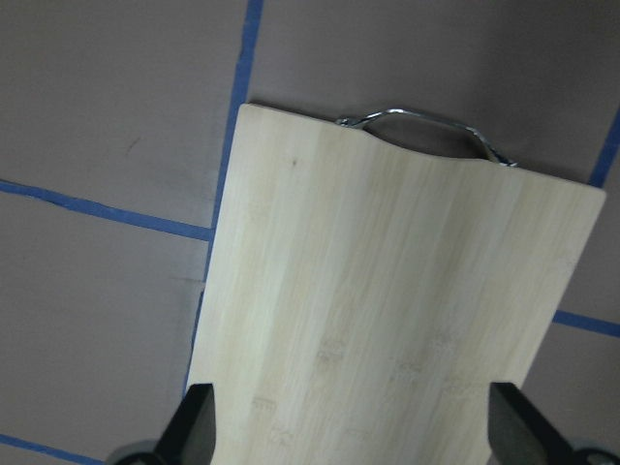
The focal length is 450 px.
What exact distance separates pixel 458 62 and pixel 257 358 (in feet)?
0.806

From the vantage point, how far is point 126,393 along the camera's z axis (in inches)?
14.68

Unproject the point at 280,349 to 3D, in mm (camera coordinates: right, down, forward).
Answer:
(-24, 84, 330)

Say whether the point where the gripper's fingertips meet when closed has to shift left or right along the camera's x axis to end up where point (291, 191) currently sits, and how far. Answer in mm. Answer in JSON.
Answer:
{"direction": "left", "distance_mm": 27}

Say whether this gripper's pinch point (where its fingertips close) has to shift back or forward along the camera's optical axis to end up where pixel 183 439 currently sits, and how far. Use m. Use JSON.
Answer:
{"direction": "back", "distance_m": 0.046}

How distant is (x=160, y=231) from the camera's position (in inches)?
12.98

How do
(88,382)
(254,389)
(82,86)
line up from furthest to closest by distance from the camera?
(88,382) → (254,389) → (82,86)

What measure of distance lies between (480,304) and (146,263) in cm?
24.2

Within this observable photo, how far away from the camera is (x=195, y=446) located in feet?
0.404

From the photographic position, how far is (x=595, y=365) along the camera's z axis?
0.329 metres

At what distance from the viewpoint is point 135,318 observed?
35.2 cm

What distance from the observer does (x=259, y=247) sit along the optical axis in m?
0.310

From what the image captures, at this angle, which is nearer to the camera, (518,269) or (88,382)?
(518,269)

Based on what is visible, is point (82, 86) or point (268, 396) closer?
point (82, 86)

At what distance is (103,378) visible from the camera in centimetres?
37.1

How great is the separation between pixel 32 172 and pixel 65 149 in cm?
3.3

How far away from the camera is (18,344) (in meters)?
0.369

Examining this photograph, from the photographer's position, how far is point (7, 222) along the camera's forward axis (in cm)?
33.9

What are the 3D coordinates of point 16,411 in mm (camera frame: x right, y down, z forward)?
(-258, 154, 389)

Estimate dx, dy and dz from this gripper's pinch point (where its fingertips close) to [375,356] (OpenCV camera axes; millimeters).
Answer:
(33, 31, 165)

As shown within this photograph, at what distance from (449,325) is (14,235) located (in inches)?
12.98

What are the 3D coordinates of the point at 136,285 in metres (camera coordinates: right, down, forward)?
(-0.135, 0.039, 0.344)

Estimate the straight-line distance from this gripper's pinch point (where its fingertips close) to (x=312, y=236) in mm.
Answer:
155

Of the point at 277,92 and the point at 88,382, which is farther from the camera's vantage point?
the point at 88,382

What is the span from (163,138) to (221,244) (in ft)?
0.274

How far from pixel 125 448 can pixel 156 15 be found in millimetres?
347

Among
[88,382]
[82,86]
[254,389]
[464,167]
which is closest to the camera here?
[464,167]
